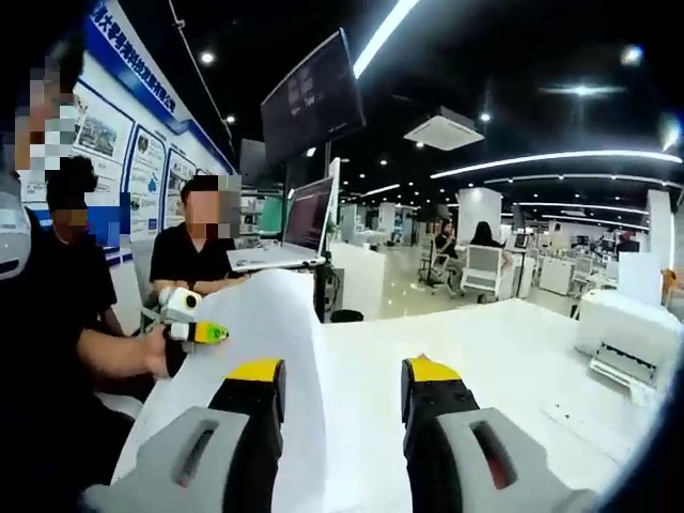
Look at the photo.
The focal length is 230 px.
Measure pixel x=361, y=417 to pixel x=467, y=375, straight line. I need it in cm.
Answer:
about 21.7 centimetres
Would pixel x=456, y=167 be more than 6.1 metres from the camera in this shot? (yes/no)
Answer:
no
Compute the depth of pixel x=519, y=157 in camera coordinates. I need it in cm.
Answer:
about 291.6 centimetres
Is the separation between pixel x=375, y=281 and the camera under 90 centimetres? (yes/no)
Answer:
no
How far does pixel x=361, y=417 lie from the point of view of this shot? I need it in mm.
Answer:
about 245 millimetres
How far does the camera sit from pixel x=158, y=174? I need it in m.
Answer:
about 1.639 metres
